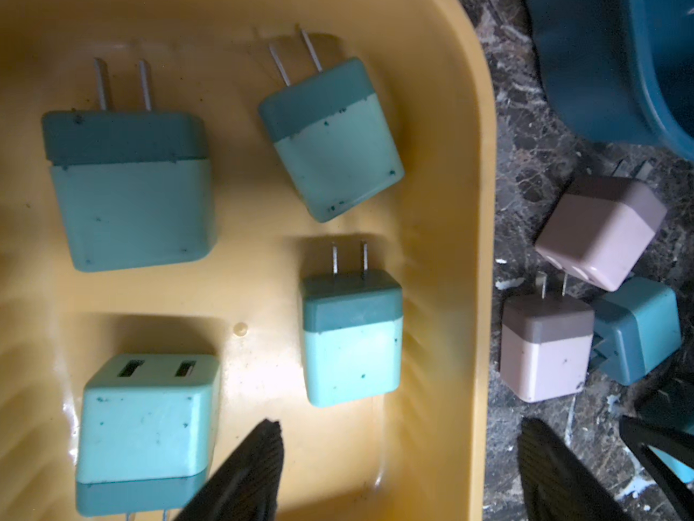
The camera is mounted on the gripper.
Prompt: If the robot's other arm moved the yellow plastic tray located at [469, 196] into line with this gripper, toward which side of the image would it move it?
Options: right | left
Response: left

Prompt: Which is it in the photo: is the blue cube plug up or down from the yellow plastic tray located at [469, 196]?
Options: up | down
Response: down

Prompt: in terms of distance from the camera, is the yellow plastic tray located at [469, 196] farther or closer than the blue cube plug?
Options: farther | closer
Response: closer

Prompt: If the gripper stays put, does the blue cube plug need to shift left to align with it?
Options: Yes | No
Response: Yes

